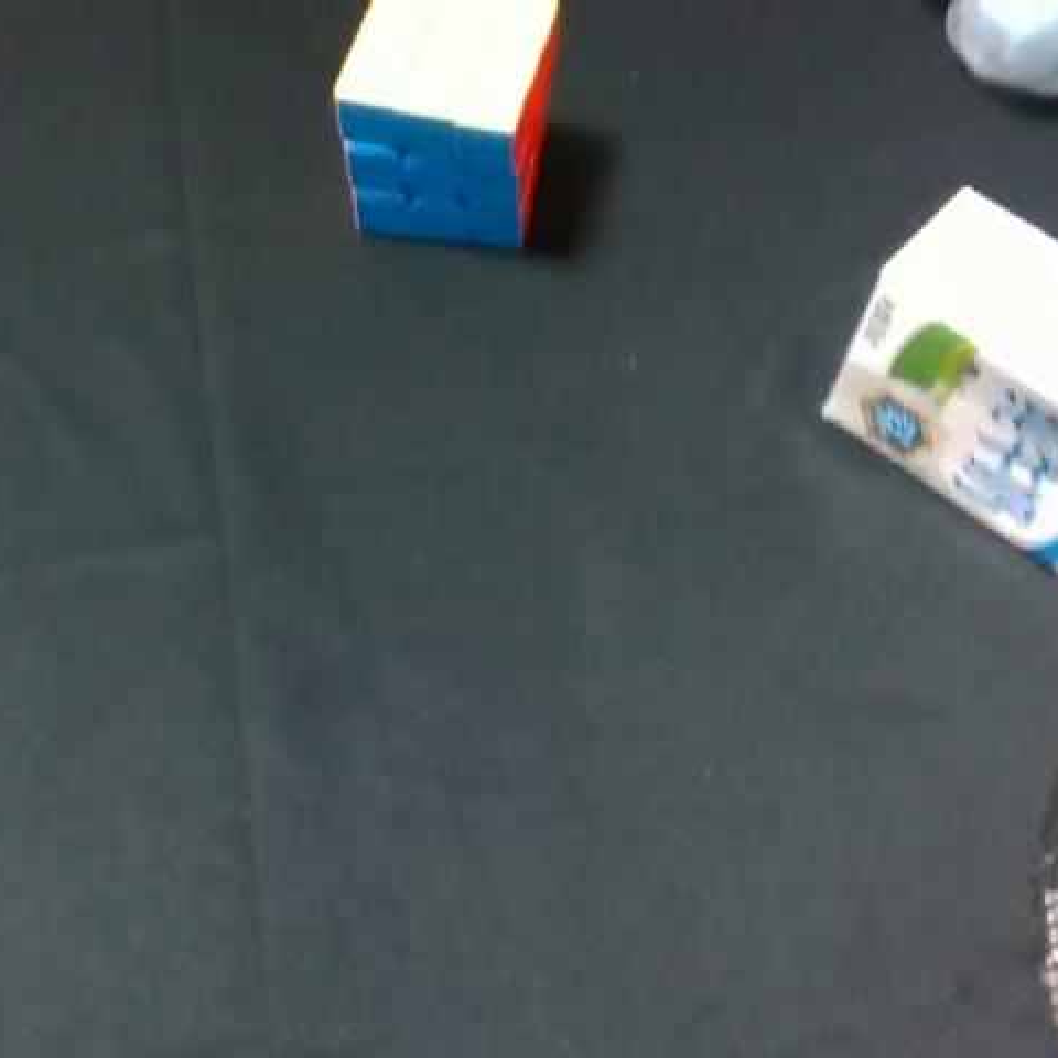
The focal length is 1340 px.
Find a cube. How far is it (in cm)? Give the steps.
Location: (448, 122)
Edges: (336, 102), (544, 127)
Size in the image = √((544 - 336)² + (127 - 102)²) = 209 px
True size ≈ 6.8 cm
Depth = focal length · true size / size in the image = 1340 · 6.8 / 209 = 43.6 cm
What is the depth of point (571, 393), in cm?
40.7
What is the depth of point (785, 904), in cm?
33.1
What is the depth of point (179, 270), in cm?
43.6
